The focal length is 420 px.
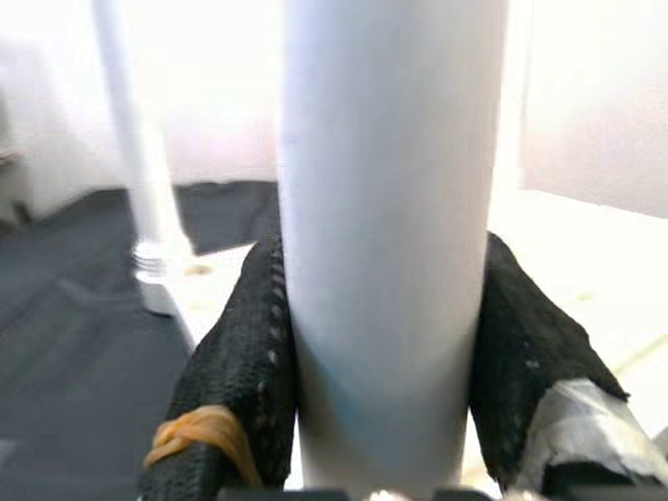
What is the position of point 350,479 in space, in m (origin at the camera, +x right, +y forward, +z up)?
(0.003, 0.073, -0.041)

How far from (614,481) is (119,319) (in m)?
0.366

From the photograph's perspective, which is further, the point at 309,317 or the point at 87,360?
the point at 87,360

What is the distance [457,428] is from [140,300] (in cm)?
36.3

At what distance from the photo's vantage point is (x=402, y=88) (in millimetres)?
54

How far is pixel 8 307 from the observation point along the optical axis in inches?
14.55

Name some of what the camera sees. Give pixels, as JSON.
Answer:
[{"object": "orange band", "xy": [198, 427]}]

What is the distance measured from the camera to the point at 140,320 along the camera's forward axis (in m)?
0.349

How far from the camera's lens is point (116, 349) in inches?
12.47

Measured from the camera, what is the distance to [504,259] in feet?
0.234

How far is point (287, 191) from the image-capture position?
6.2 cm

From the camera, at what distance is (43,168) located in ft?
2.617

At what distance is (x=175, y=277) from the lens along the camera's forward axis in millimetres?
363

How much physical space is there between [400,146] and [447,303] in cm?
2.4

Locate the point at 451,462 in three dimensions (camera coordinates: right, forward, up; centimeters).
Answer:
(2.1, 7.4, -3.9)

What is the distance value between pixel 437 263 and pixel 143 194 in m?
0.353

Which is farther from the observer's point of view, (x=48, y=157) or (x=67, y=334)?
(x=48, y=157)

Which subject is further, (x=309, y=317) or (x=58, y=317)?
(x=58, y=317)
